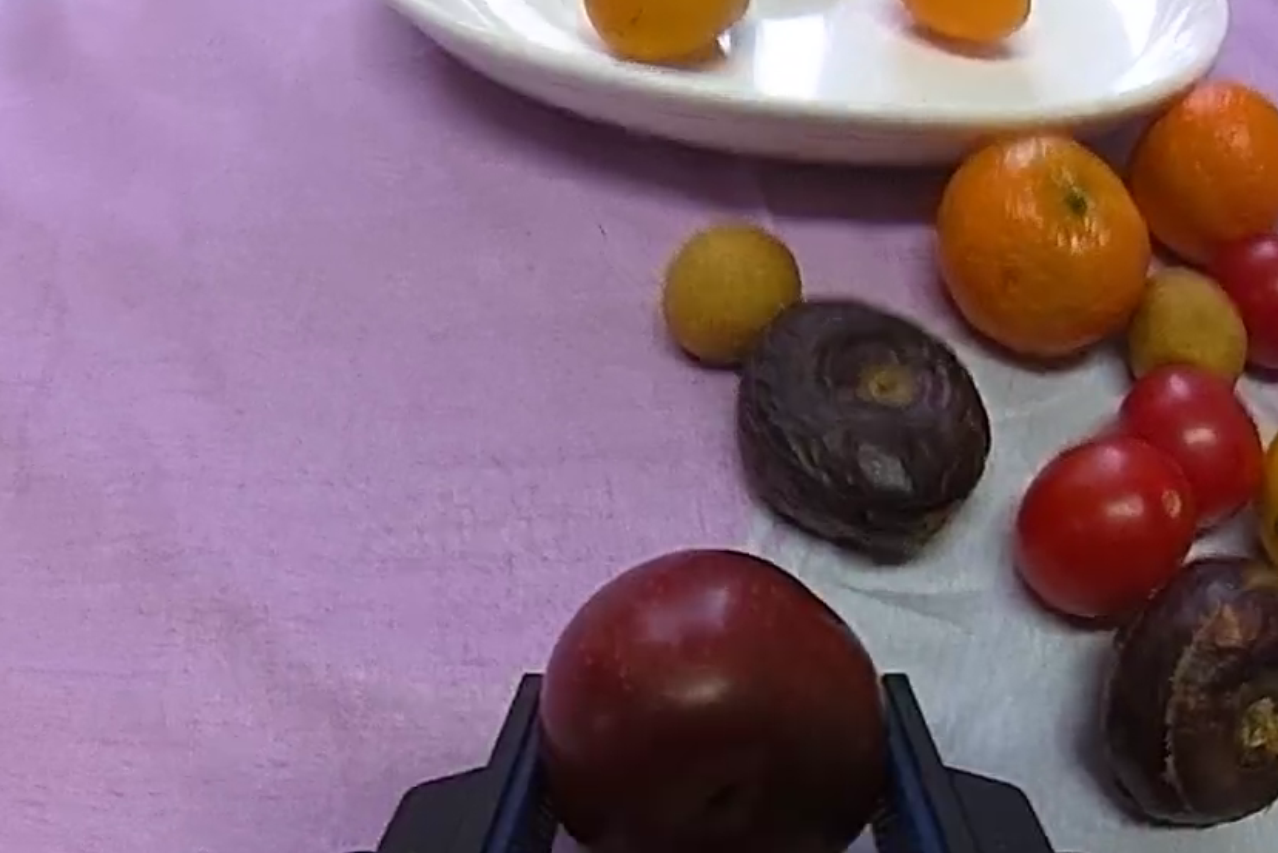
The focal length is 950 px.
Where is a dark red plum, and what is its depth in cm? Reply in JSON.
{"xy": [711, 724], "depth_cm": 9.4}
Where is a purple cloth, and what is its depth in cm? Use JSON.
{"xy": [110, 381], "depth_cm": 16.9}
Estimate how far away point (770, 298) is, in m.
0.17
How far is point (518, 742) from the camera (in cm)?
10.3
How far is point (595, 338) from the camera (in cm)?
18.2
